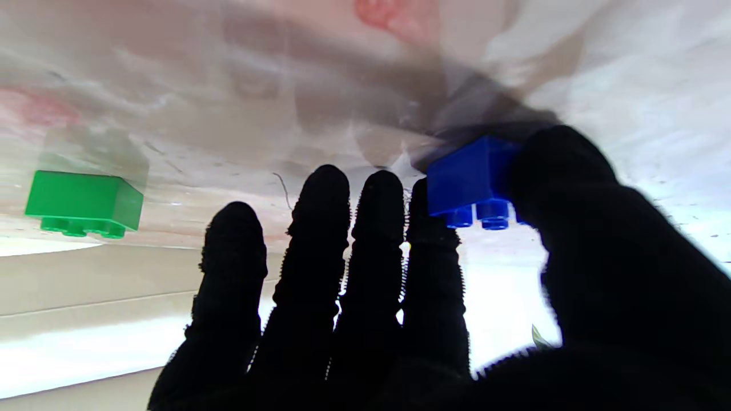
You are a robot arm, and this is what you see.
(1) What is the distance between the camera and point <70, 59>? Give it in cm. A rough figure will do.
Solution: 7cm from the camera.
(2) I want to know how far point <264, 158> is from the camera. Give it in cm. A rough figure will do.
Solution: 12cm from the camera.
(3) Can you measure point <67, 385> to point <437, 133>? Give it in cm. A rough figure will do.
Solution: The distance is about 44cm.
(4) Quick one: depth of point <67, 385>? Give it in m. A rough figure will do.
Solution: Point <67, 385> sits about 0.32m away.
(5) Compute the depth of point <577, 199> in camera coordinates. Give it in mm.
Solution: The camera is 62mm from point <577, 199>.
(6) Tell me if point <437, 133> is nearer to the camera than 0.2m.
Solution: yes
